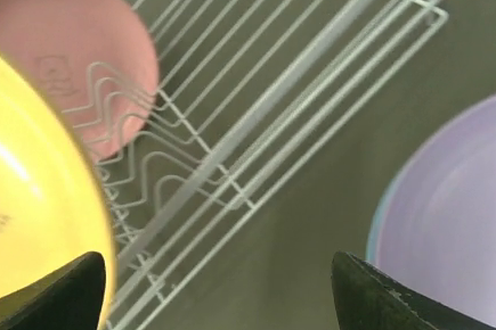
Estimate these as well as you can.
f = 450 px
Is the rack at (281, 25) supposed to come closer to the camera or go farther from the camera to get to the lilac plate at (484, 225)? closer
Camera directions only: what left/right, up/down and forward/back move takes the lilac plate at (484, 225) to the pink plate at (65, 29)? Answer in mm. 299 millimetres left, 173 millimetres up, 150 millimetres forward
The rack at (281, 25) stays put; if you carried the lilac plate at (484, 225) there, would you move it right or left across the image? left
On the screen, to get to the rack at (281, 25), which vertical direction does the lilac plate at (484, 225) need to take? up
